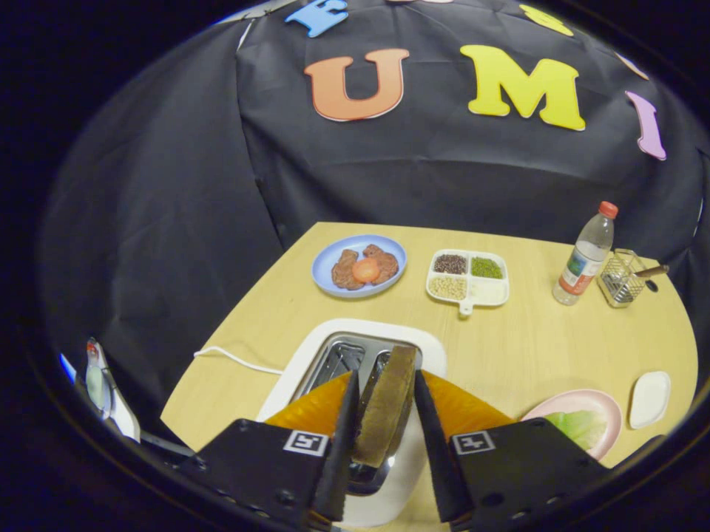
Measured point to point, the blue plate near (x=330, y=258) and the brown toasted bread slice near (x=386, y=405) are 19 inches apart.
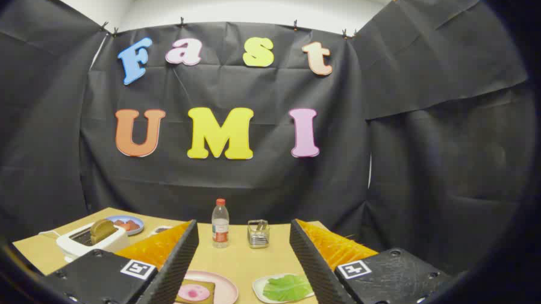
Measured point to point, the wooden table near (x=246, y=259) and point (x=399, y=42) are 55 inches apart.
